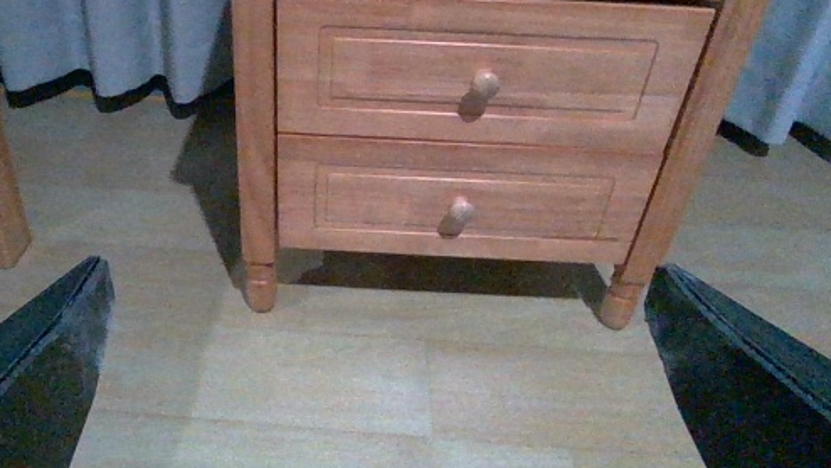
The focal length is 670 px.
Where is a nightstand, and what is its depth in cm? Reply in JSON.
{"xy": [495, 19], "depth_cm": 54.7}
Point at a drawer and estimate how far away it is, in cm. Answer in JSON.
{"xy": [559, 73], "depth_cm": 56.8}
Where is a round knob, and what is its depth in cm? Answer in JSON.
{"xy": [483, 85], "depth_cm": 57.0}
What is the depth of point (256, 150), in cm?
61.8
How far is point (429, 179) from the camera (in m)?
0.635
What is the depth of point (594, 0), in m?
0.539
